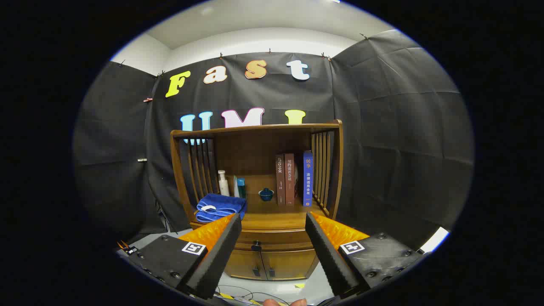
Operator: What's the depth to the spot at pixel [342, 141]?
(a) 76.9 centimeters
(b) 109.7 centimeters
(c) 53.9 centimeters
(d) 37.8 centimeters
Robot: (d) 37.8 centimeters
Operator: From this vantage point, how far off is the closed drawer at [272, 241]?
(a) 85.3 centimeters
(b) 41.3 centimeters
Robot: (b) 41.3 centimeters
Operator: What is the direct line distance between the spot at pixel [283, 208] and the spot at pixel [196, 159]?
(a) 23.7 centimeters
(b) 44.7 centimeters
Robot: (b) 44.7 centimeters
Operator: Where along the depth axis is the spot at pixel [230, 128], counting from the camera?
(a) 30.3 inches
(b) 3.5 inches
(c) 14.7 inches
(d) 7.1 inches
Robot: (c) 14.7 inches
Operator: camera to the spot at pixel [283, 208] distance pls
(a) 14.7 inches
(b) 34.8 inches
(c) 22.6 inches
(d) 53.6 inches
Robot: (c) 22.6 inches
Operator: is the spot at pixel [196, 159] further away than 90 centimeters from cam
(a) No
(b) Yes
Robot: (a) No
